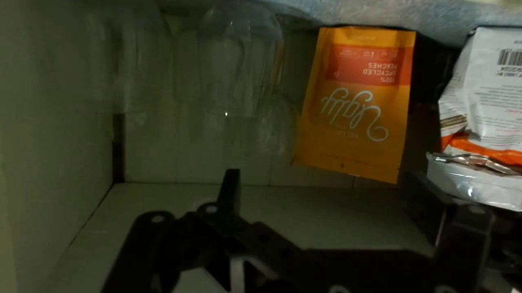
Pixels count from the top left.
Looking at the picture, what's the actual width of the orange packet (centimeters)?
12.4
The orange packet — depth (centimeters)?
37.4
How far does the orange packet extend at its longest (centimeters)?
17.6
